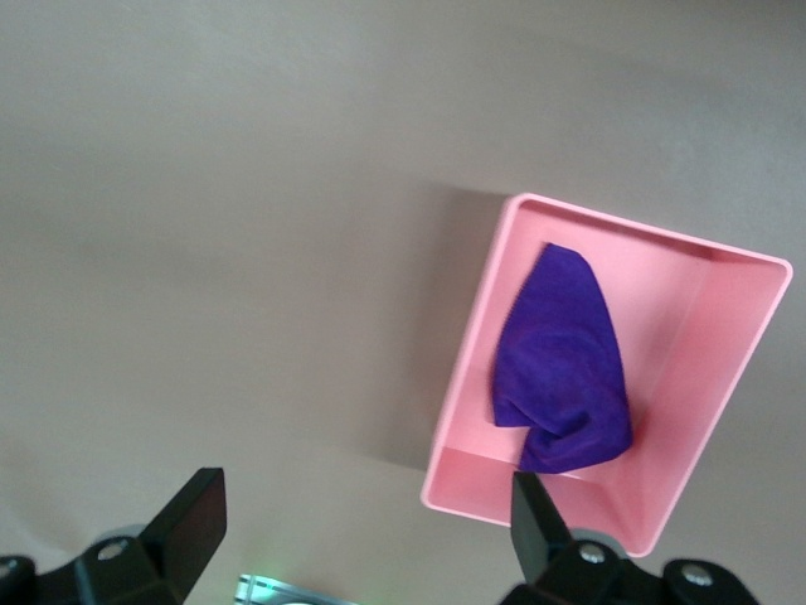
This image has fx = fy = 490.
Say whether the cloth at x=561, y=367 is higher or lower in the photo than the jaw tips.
higher
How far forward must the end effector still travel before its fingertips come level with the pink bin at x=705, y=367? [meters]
0.301 meters
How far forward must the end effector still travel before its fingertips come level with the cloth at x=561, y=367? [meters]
0.341 meters
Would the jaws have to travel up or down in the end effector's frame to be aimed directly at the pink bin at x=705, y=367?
down
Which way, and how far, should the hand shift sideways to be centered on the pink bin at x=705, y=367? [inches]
right by 12.0 inches
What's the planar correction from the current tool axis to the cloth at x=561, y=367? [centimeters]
right by 17.6 centimeters, down by 4.6 centimeters
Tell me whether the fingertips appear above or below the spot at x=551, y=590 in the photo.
above
